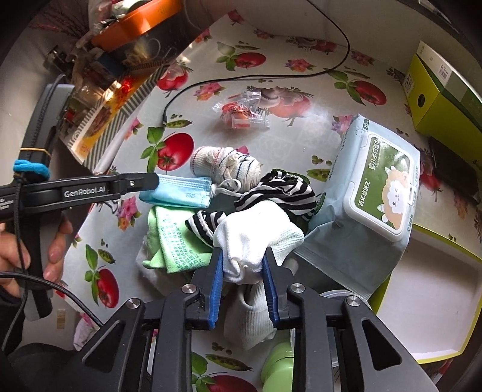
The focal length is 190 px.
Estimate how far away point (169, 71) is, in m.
0.283
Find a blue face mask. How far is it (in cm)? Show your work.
Location: (173, 191)
Endpoints: (189, 207), (191, 177)
Size in the image = √((191 - 189)² + (207 - 177)²) = 30 px
Actual size ≈ 3.3 cm
Depth = focal length · actual size / size in the image = 190 · 3.3 / 30 = 20.9 cm
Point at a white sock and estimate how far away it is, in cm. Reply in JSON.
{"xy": [245, 234], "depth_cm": 11.6}
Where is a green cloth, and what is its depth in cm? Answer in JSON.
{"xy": [176, 248], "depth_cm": 15.9}
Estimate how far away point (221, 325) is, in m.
0.178
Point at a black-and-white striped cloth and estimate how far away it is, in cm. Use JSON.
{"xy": [280, 187], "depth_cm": 17.0}
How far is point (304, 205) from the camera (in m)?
0.160
